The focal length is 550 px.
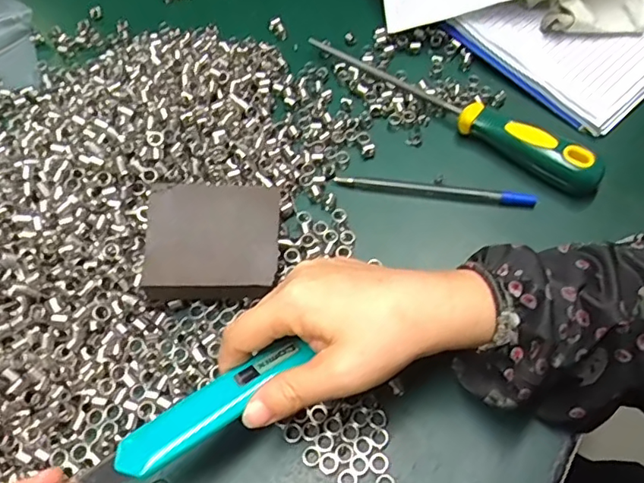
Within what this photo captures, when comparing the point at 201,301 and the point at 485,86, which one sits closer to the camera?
the point at 201,301

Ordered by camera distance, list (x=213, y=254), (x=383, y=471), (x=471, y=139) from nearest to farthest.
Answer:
(x=383, y=471) → (x=213, y=254) → (x=471, y=139)

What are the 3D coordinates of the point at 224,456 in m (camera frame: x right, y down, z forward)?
(-0.055, 0.122, 0.315)

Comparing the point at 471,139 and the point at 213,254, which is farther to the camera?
the point at 471,139

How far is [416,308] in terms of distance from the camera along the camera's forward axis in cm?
25.3

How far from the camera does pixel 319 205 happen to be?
0.391 m

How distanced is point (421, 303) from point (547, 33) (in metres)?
0.300

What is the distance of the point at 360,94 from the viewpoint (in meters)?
0.441

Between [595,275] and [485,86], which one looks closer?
[595,275]

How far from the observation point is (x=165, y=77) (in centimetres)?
41.7

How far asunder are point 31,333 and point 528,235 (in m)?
0.324

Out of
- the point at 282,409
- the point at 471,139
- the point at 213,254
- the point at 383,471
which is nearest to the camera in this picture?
the point at 282,409

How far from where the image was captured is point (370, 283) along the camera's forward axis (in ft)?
0.860

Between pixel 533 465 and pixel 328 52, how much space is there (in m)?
0.347

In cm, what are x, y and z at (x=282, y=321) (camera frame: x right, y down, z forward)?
(-1.9, 3.8, 26.1)

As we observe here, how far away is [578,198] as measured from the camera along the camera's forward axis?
0.385 metres

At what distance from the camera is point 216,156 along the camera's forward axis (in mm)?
392

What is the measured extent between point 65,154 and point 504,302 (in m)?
0.301

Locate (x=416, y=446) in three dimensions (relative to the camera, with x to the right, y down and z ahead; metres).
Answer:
(0.053, 0.116, 0.307)

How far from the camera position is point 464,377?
30.0cm

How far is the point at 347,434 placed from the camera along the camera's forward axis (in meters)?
0.307

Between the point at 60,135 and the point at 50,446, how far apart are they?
0.203m

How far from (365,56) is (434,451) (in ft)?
1.028
